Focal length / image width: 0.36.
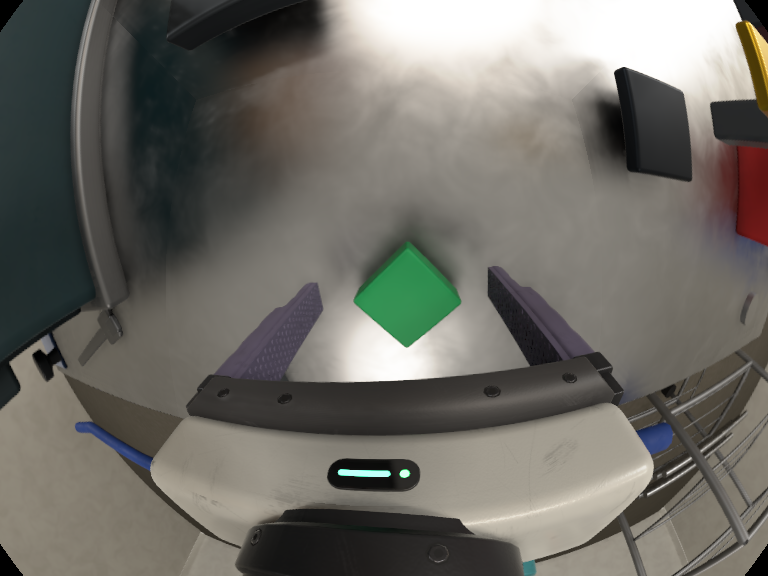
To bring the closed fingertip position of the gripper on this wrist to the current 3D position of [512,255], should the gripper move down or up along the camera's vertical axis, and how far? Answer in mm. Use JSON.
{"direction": "up", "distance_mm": 30}

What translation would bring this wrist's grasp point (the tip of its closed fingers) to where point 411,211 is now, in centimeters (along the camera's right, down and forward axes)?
(0.9, -6.5, 1.8)

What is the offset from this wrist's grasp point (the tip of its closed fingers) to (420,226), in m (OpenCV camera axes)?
(0.017, -0.053, 0.022)

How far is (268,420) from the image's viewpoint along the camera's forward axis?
65 mm

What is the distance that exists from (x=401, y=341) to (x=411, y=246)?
0.08 meters

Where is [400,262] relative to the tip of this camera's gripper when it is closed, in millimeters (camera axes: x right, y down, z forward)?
(-2, -20, 4)

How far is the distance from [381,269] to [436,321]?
63 mm

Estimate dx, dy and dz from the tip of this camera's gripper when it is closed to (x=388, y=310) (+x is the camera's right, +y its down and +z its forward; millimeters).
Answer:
(-10, 18, 20)

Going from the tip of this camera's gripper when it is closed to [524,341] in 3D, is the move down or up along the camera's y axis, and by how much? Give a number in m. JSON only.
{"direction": "down", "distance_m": 0.026}

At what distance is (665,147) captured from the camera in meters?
0.14

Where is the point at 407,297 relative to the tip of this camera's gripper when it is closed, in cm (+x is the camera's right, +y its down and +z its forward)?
(0.5, 0.7, 1.4)

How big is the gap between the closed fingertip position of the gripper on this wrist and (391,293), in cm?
1.6

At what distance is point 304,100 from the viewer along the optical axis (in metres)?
0.20

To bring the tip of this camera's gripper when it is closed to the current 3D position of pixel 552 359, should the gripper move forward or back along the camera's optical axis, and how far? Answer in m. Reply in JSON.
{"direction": "back", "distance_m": 0.112}

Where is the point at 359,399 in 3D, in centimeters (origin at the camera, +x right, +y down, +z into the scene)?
(-0.7, 3.0, 7.2)

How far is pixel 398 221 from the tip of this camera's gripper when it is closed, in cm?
6.1

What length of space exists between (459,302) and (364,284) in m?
0.08

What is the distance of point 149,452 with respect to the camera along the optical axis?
2.35 m

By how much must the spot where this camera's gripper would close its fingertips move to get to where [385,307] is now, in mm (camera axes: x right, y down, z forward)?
(-13, 15, 19)

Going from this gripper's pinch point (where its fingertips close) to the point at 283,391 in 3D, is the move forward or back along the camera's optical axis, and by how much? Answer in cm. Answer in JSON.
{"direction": "back", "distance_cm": 13.1}
